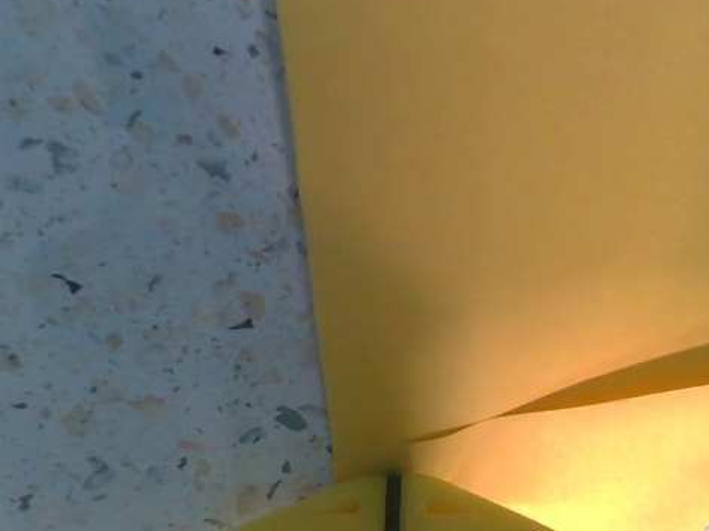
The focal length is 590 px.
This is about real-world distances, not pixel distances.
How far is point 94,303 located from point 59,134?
0.067 ft

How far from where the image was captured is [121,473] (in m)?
0.082

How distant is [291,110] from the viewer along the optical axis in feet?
0.236

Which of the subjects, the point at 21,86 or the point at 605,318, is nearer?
the point at 21,86

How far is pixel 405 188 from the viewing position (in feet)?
0.253

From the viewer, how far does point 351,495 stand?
0.263ft

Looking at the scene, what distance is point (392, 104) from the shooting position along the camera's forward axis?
7.4 cm

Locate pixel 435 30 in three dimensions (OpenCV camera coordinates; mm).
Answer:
(10, -29, 72)

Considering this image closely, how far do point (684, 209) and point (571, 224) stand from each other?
0.062ft

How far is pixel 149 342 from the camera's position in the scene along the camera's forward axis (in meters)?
0.077

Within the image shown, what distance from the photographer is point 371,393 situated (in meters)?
0.085

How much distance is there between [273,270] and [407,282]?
18mm

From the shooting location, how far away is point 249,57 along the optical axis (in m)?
0.070

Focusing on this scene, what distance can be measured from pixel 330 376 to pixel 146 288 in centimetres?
2.7

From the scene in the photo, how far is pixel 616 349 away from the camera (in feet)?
0.298

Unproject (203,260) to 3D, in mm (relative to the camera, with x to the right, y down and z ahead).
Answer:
(-19, -1, 75)

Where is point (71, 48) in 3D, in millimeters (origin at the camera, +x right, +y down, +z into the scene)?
(-31, -24, 66)

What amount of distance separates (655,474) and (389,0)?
0.090 metres

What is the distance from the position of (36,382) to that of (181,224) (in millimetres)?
28
